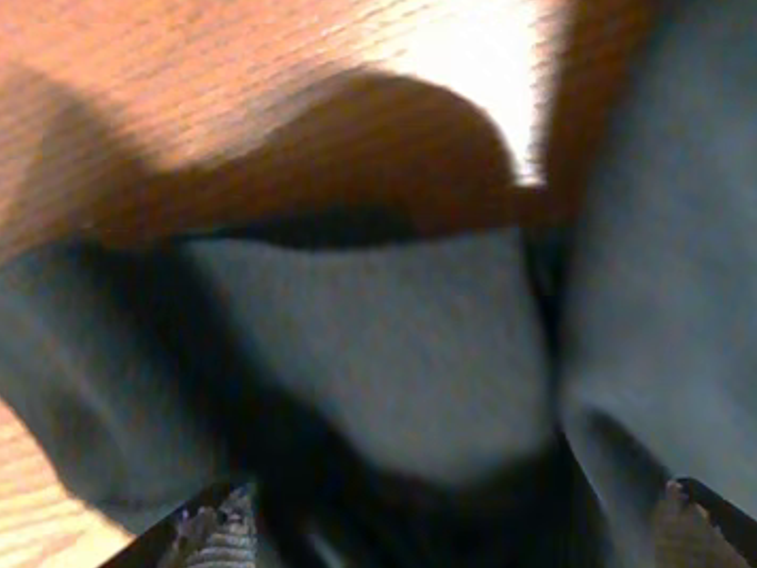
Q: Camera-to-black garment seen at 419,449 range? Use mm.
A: 159 millimeters.
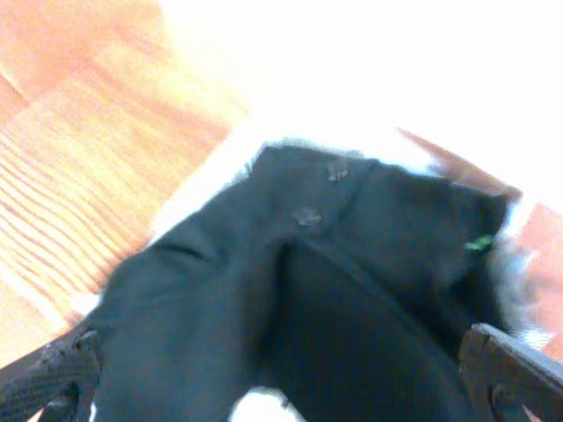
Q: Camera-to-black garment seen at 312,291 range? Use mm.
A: 165 millimeters.
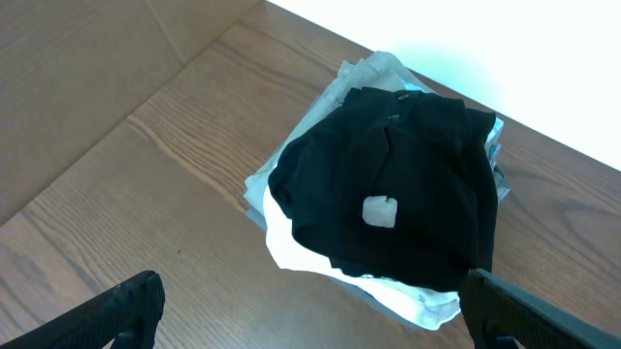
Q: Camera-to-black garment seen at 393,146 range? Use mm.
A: 286 millimeters.
